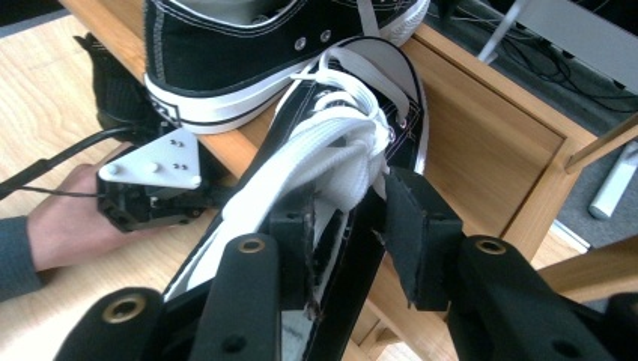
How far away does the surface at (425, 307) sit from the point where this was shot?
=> The camera is 8.1cm from the surface at (425, 307).
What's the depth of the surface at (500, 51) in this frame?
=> That's 169.6cm.
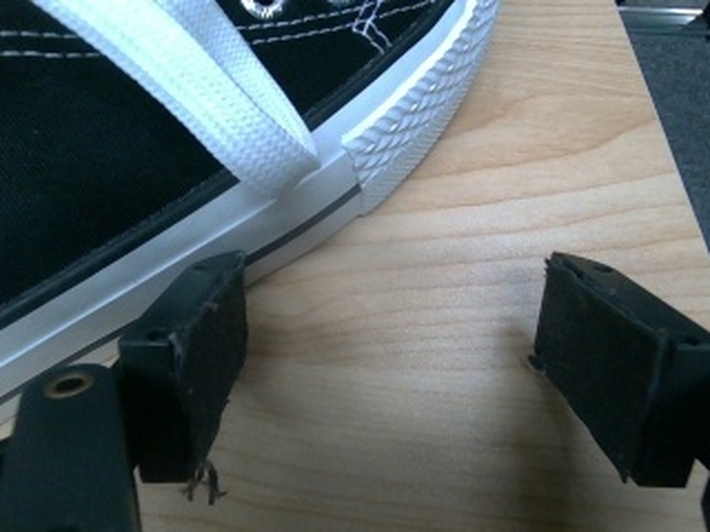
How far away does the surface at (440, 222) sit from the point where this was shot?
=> The camera is 12.2cm from the surface at (440, 222).
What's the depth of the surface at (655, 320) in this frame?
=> That's 6.7cm.
